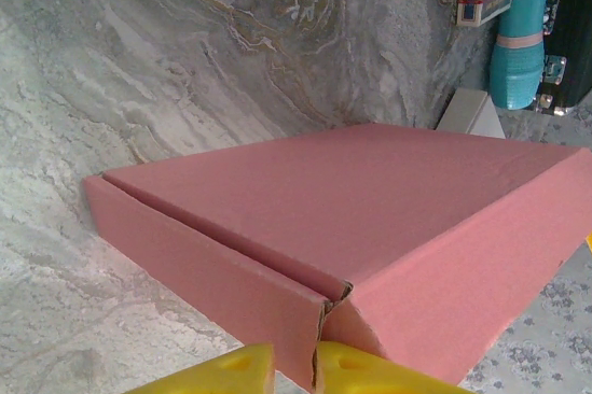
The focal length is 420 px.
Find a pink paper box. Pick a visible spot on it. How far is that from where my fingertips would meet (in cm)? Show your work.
Where the fingertips would meet: pixel (291, 365), depth ≈ 9.3 cm
Pink paper box: pixel (394, 242), depth ≈ 10.9 cm
Ahead = object depth - fingertip depth = 10.9 - 9.3 = 1.6 cm
Right of the fingertips ≈ 2.7 cm
Down from the fingertips ≈ -2.6 cm
Distance = √(ahead² + right² + down²) = √(1.6² + 2.7² + (-2.6)²) = 4.1 cm
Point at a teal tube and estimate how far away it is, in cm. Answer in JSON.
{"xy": [519, 50], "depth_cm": 37.0}
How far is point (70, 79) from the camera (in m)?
0.154
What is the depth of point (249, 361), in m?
0.080
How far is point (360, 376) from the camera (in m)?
0.072
